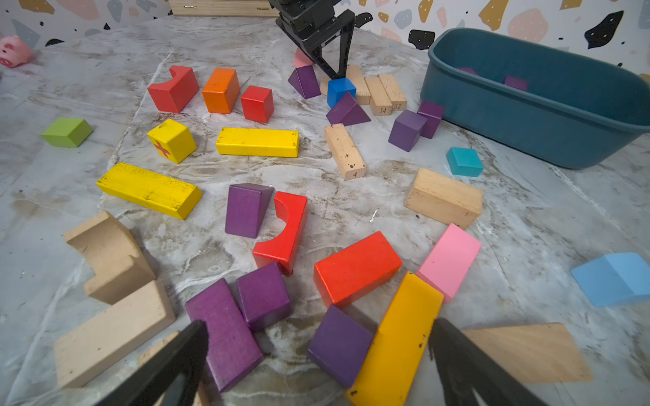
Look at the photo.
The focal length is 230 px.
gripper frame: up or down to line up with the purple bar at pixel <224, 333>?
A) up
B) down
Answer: B
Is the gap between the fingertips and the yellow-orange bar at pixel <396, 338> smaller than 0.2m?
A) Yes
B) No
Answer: A
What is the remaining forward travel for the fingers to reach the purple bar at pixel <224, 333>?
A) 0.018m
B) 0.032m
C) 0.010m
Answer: B
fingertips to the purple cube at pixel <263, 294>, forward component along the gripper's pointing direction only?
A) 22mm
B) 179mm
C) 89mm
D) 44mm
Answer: D
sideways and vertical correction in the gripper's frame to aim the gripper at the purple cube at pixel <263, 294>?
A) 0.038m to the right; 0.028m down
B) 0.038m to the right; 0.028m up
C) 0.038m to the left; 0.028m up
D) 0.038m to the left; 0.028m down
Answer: D
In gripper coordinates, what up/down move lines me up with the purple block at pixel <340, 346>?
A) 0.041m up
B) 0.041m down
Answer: B
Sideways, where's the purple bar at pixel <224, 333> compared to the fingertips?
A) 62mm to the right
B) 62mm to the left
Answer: B
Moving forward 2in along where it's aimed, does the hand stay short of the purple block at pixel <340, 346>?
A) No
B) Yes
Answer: A
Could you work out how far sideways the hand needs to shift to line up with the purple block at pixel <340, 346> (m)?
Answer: 0.010m to the right.
